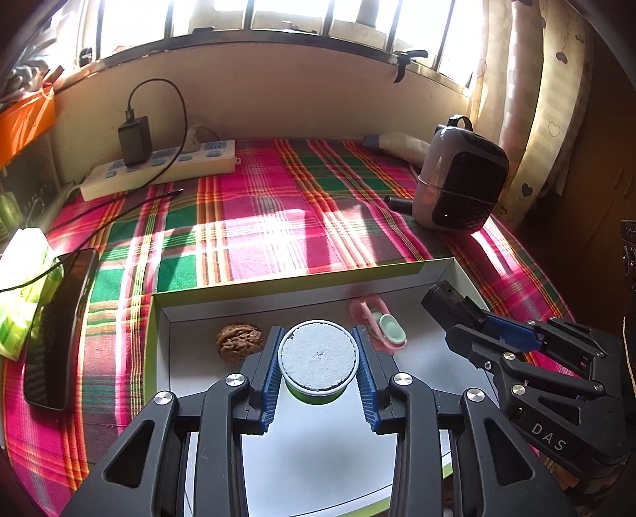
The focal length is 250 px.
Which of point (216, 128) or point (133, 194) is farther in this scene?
point (216, 128)

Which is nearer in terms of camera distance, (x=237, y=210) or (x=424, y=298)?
(x=424, y=298)

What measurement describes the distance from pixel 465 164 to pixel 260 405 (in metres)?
0.273

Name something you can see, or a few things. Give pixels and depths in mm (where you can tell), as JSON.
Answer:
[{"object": "black phone", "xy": [60, 330]}, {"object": "grey-white lid", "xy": [317, 356], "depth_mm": 95}, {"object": "walnut", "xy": [239, 342], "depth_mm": 133}, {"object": "small grey heater", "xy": [461, 179], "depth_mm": 221}, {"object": "white power strip", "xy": [192, 170], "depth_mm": 279}, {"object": "pink case", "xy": [374, 328]}]

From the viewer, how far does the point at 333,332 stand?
102mm

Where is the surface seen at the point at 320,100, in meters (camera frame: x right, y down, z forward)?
(0.006, -0.320, 0.383)

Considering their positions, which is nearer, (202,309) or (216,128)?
(202,309)

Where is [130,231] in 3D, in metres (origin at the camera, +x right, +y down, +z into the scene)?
(-0.203, -0.042, 0.207)

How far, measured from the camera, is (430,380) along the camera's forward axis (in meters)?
0.155

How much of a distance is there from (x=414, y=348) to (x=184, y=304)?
0.170 meters

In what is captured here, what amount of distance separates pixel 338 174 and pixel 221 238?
0.209 metres

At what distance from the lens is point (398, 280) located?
0.641 ft

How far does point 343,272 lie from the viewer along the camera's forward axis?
6.60 inches

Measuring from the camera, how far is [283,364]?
3.59 inches

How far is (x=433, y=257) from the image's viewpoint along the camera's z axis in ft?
0.824

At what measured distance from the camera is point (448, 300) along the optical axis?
14.8cm

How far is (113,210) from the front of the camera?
22.6 cm

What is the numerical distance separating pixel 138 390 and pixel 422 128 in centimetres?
66.2
